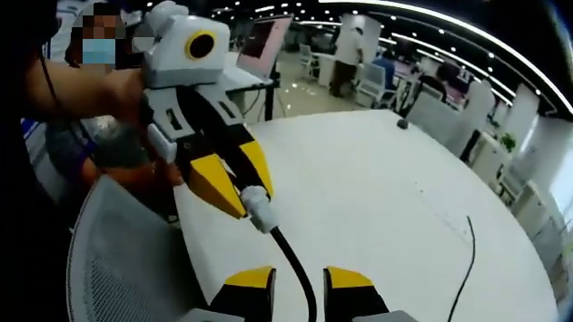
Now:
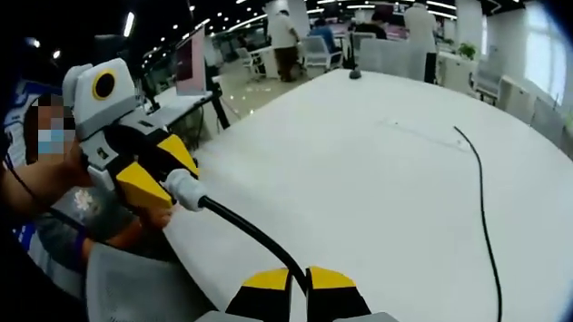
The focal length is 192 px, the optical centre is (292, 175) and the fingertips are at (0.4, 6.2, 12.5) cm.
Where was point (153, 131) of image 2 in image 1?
[235, 124]
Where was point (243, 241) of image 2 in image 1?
[246, 235]
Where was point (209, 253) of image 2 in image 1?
[213, 235]
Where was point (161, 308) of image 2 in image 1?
[147, 267]
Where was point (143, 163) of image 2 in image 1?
[223, 160]
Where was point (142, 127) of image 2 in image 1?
[222, 111]
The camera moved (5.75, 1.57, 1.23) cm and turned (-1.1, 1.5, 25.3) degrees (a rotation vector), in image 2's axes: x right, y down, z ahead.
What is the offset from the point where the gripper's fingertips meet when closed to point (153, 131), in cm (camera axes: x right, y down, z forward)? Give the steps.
Match in image 1: (235, 124)
Lens distortion: too large to triangulate
Depth ≈ 13.9 cm
Right of the camera ≈ -12.6 cm
Down from the camera ≈ -4.1 cm
Offset = (right, down, depth) - fingertips = (-12.6, -4.1, 13.9) - (0.4, 6.2, 12.5) = (-13.0, -10.3, 1.4) cm
If I closed now, would that point be between the fingertips? no
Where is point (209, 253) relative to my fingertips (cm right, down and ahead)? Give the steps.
Match in image 1: (213, 235)
Lens distortion: too large to triangulate
Depth ≈ 29.4 cm
Right of the camera ≈ -14.4 cm
Down from the camera ≈ 13.6 cm
Offset = (right, down, depth) - fingertips = (-14.4, 13.6, 29.4) - (0.4, 6.2, 12.5) = (-14.8, 7.4, 16.9) cm
If I closed now, would that point be between the fingertips? no
